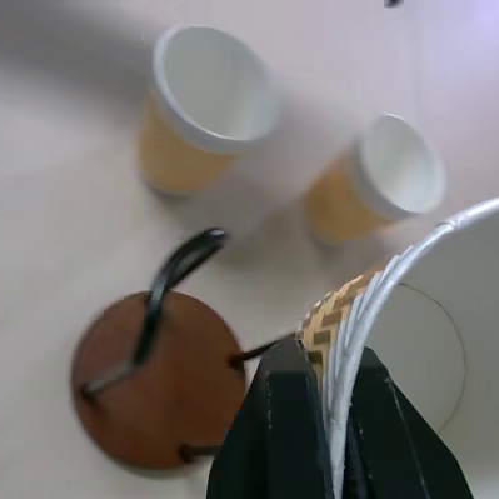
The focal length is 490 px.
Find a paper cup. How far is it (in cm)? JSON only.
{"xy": [211, 105], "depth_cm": 31.5}
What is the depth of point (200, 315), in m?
0.31
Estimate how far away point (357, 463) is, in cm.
6.2
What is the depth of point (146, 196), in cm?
32.7
